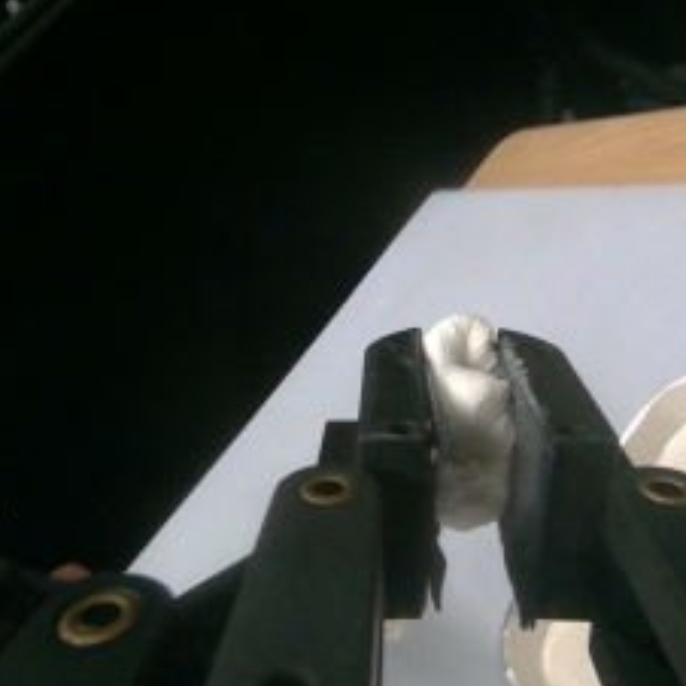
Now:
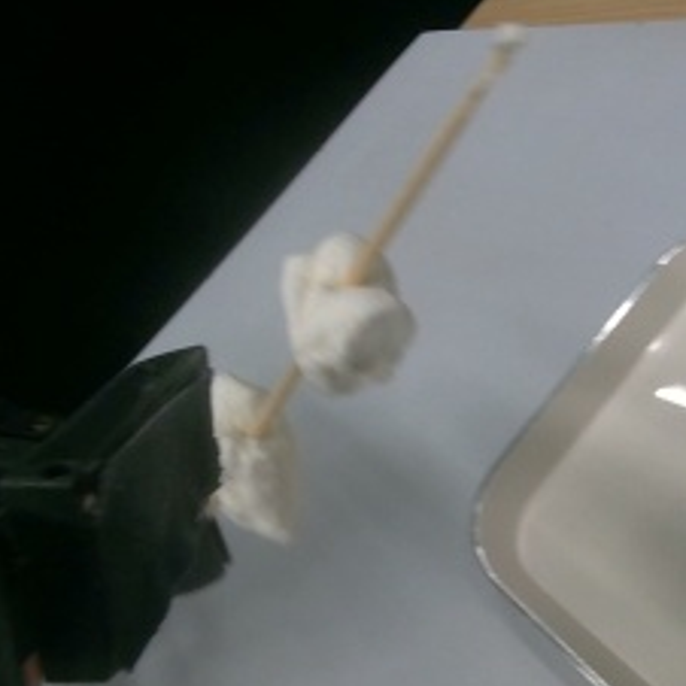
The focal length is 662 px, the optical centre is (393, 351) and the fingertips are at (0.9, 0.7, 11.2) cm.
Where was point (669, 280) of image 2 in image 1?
[655, 420]
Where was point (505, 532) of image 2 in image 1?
[531, 654]
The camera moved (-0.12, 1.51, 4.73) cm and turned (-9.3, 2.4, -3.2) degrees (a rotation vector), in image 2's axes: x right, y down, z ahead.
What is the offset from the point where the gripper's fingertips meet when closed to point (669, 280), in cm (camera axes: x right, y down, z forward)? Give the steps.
Same point in image 1: (655, 420)
Lens distortion: small
Corrected for the turn = (655, 420) rotated by (9.3, -2.4, 3.2) degrees = (621, 326)
Disparity in x = 621 − 669 = -48 px
Pixels from centre = 621 − 393 = 228 px
Depth = (focal length × move right − pixels from centre × move ahead) / disparity = (662 × (-0.12) − 228 × 4.73) / (-48) = (-79.44 − 1078.44) / (-48) = -1157.88 / (-48) = 24.1 cm
Right of the camera = (x − centre x) × depth / focal length = (669 − 393) × 24.1 / 662 = 10.0 cm
Down from the camera = (y − centre y) × depth / focal length = (280 − 351) × 24.1 / 662 = -2.6 cm
Offset = (right, down, depth) − fingertips = (10.0, -2.6, 24.1) − (0.9, 0.7, 11.2) = (9.1, -3.3, 12.9) cm
Between the fingers? no
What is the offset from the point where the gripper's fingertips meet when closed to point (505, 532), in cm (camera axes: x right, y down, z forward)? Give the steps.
Same point in image 1: (531, 654)
Lens distortion: small
Corrected for the turn = (531, 654) rotated by (9.3, -2.4, 3.2) degrees = (482, 536)
Disparity in x = 482 − 505 = -23 px
Pixels from centre = 482 − 393 = 89 px
Depth = (focal length × move right − pixels from centre × move ahead) / disparity = (662 × (-0.12) − 89 × 4.73) / (-23) = (-79.44 − 420.97) / (-23) = -500.41 / (-23) = 21.8 cm
Right of the camera = (x − centre x) × depth / focal length = (505 − 393) × 21.8 / 662 = 3.7 cm
Down from the camera = (y − centre y) × depth / focal length = (532 − 351) × 21.8 / 662 = 6.0 cm
Offset = (right, down, depth) − fingertips = (3.7, 6.0, 21.8) − (0.9, 0.7, 11.2) = (2.8, 5.3, 10.6) cm
Between the fingers? no
